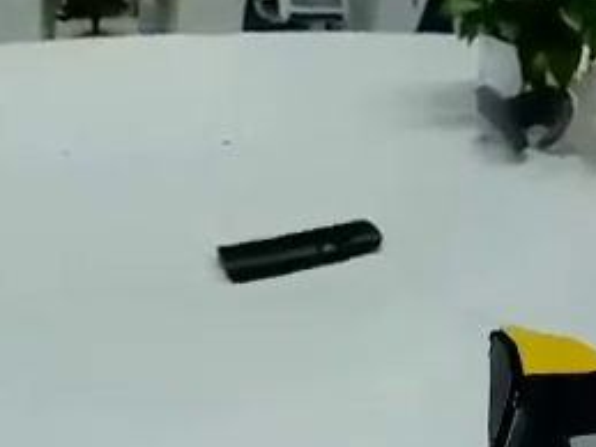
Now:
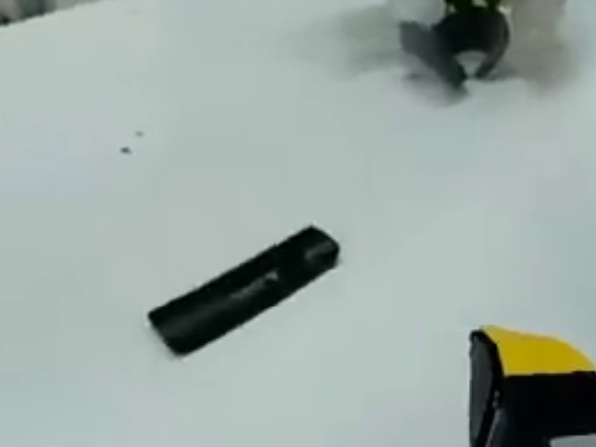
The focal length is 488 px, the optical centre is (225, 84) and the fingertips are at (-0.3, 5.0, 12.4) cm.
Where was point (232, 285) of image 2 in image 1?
[290, 244]
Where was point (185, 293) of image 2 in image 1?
[252, 241]
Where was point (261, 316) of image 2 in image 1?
[308, 272]
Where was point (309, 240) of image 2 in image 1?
[359, 229]
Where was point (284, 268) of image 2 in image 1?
[334, 244]
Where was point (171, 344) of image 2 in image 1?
[231, 274]
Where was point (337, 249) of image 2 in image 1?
[380, 240]
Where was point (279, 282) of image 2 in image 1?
[329, 252]
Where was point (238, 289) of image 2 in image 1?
[294, 249]
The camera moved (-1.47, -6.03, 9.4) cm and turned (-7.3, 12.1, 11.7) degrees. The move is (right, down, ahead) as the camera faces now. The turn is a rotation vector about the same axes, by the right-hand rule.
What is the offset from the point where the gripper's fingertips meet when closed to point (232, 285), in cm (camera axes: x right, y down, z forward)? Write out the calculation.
In image 1: (290, 244)
Lens distortion: large, but it has little effect on this depth
With the camera's turn undone = (290, 244) rotated by (7.3, -12.1, -11.7) degrees = (210, 171)
Parallax in y = 171 - 285 = -114 px
Pixels from centre = 171 - 84 = 87 px
Depth = (focal length * move down - pixels from centre * move ahead) / parallax = (488 * (-6.03) - 87 * 9.4) / (-114) = (-2942.64 - 817.8) / (-114) = -3760.44 / (-114) = 33.0 cm
Right of the camera ~ 0.5 cm
Down from the camera ~ 14.4 cm
From the fingertips = (right, down, depth) - fingertips = (0.5, 14.4, 33.0) - (-0.3, 5.0, 12.4) = (0.8, 9.4, 20.6) cm
Between the fingers? no
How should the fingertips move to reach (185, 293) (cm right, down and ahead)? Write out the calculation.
In image 1: (252, 241)
Lens distortion: large, but it has little effect on this depth
With the camera's turn undone = (252, 241) rotated by (7.3, -12.1, -11.7) degrees = (174, 177)
Parallax in y = 177 - 293 = -116 px
Pixels from centre = 177 - 84 = 93 px
Depth = (focal length * move down - pixels from centre * move ahead) / parallax = (488 * (-6.03) - 93 * 9.4) / (-116) = (-2942.64 - 874.2) / (-116) = -3816.84 / (-116) = 32.9 cm
Right of the camera ~ -2.9 cm
Down from the camera ~ 15.0 cm
From the fingertips = (right, down, depth) - fingertips = (-2.9, 15.0, 32.9) - (-0.3, 5.0, 12.4) = (-2.6, 10.0, 20.5) cm
Between the fingers? no
